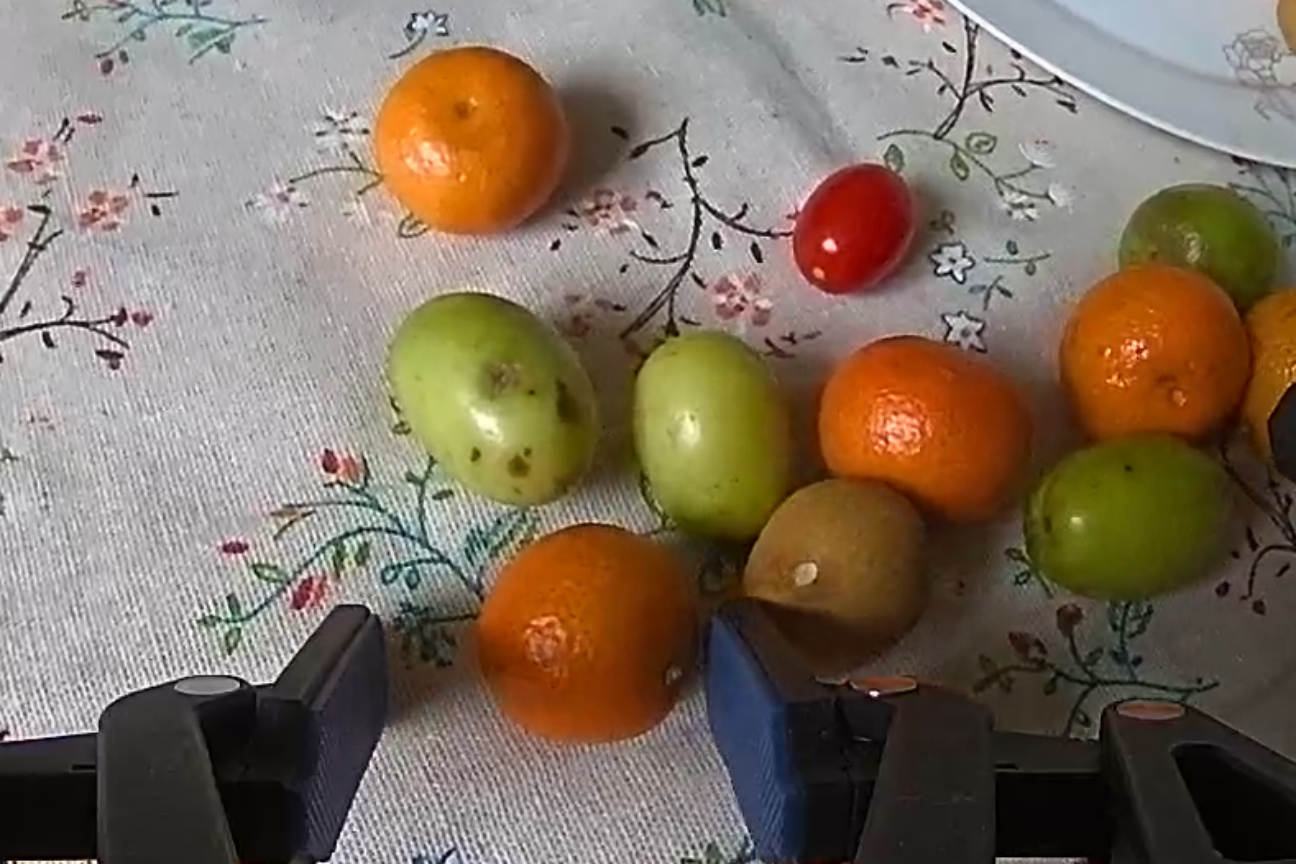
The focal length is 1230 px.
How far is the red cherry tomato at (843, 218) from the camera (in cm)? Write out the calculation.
Actual size ≈ 2.1 cm
Edge pixels: (813, 188), (896, 272)
Apparent size = √((896 - 813)² + (272 - 188)²) = 118 px
Distance from the camera = focal length × actual size / apparent size = 1230 × 2.1 / 118 = 21.9 cm
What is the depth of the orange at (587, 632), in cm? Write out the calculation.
Actual size ≈ 2.9 cm
Edge pixels: (556, 743), (617, 528)
Apparent size = √((617 - 556)² + (743 - 528)²) = 223 px
Distance from the camera = focal length × actual size / apparent size = 1230 × 2.9 / 223 = 16.0 cm
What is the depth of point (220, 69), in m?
0.23
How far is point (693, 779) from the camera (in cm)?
16.4
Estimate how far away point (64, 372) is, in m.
0.19
